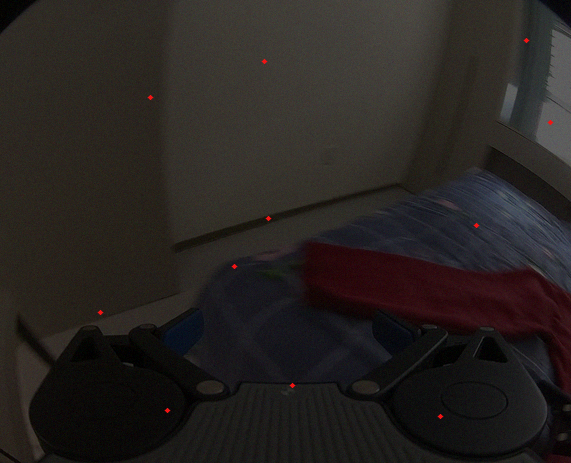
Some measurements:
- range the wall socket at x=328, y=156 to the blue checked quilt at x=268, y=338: 124 cm
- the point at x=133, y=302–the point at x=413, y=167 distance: 202 cm
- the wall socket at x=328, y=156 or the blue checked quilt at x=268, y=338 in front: the blue checked quilt
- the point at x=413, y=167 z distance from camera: 185 cm
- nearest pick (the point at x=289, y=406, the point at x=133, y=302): the point at x=289, y=406
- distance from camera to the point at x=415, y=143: 174 cm
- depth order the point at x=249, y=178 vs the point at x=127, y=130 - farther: the point at x=249, y=178
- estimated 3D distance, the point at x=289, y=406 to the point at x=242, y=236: 111 cm
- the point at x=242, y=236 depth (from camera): 114 cm
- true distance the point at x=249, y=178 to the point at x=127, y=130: 64 cm
